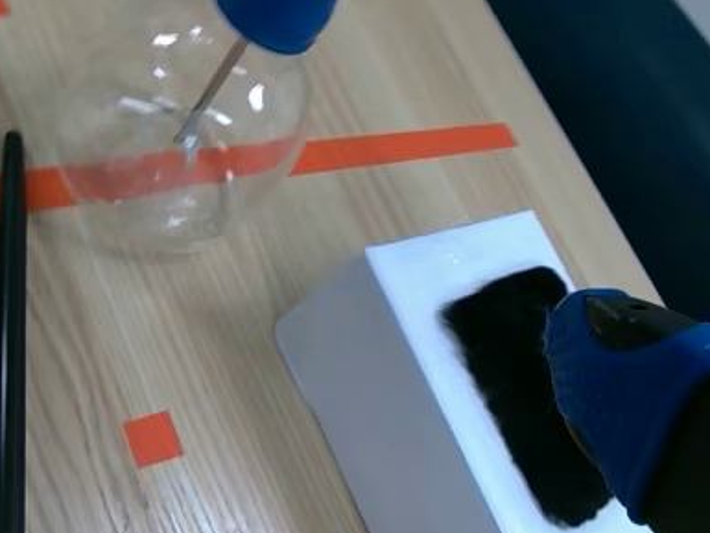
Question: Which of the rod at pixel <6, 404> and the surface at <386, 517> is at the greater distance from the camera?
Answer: The surface at <386, 517>

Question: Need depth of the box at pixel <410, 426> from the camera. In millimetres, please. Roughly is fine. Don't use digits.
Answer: Two hundred seventy-five millimetres

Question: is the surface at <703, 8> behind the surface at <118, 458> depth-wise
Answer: Yes

